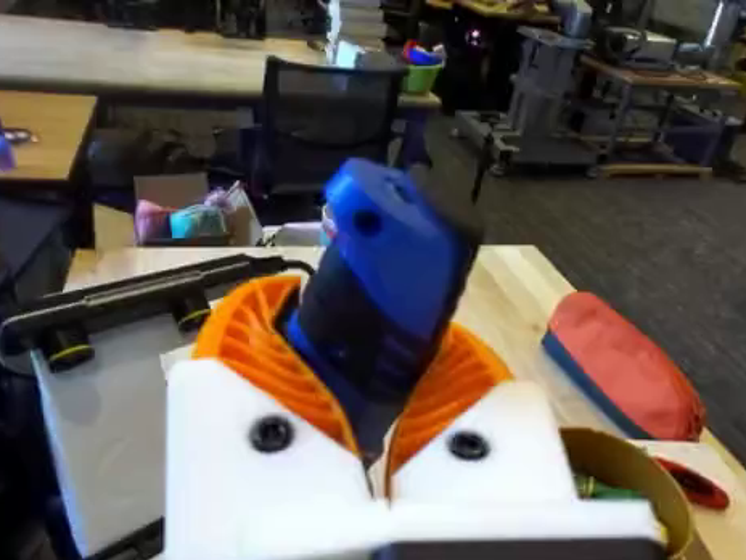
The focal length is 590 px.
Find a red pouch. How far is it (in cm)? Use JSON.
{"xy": [623, 369], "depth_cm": 70.3}
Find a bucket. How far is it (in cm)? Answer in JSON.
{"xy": [634, 481], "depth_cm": 53.3}
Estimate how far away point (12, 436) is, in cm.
30.9
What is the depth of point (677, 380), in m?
0.653
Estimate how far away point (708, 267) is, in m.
3.246
